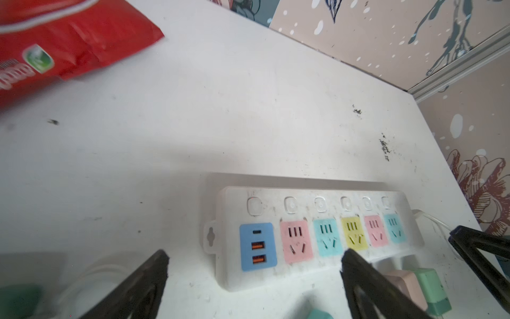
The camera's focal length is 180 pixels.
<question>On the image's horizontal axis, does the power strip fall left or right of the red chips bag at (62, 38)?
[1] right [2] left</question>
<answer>1</answer>
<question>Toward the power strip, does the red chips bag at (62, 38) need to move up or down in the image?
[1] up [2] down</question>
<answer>2</answer>
